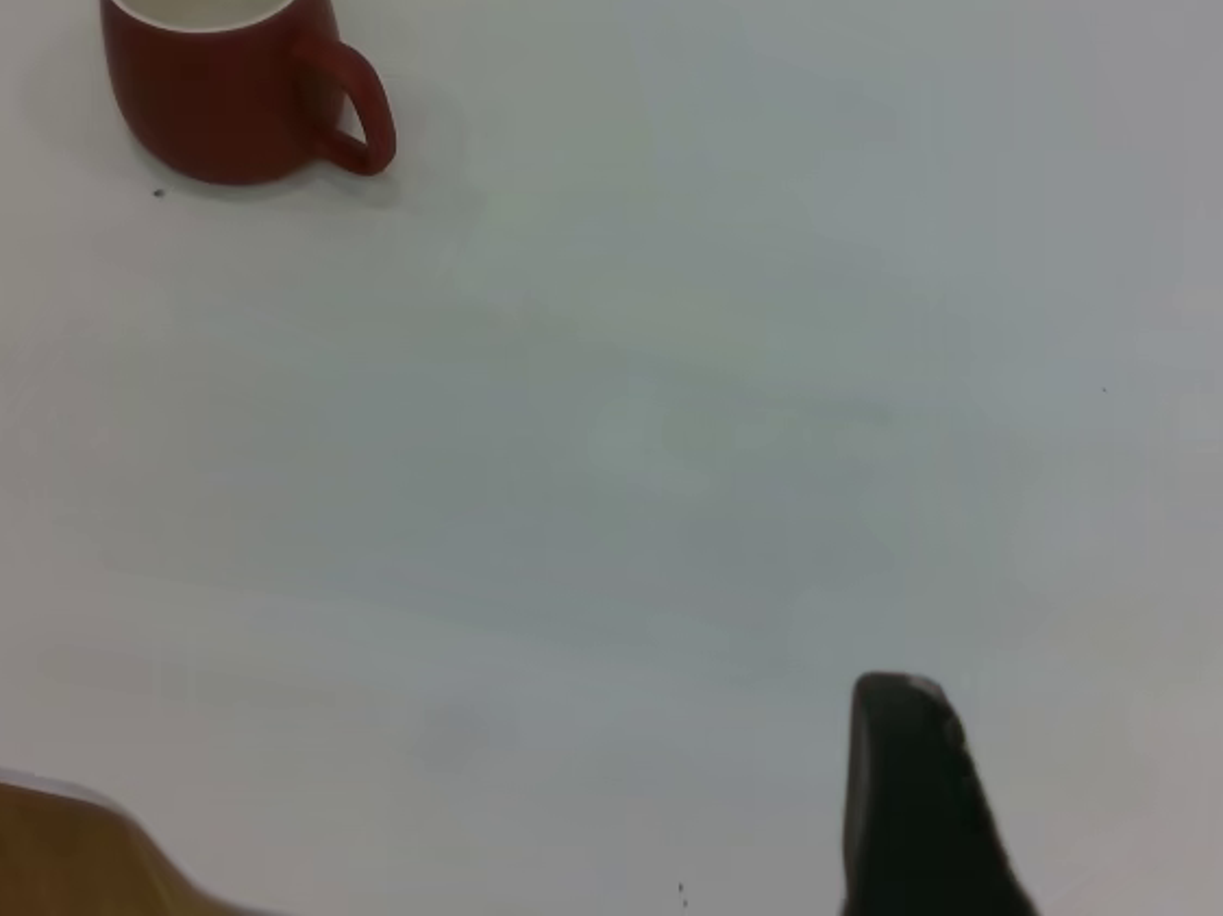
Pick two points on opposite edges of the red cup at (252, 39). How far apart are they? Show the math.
Real span ≈ 9.2 cm
Edges: (107, 58), (338, 29)
Apparent span = √((338 - 107)² + (58 - 29)²) = 233 px
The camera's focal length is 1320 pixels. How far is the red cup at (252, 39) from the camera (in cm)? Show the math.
Depth = focal length · real span / apparent span = 1320 · 9.2 / 233 = 52.1 cm
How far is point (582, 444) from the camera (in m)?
0.533
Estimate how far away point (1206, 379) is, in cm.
57.6
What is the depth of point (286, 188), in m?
0.585
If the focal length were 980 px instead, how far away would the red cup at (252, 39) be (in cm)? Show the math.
Depth = focal length · real span / apparent span = 980 · 9.2 / 233 = 38.7 cm
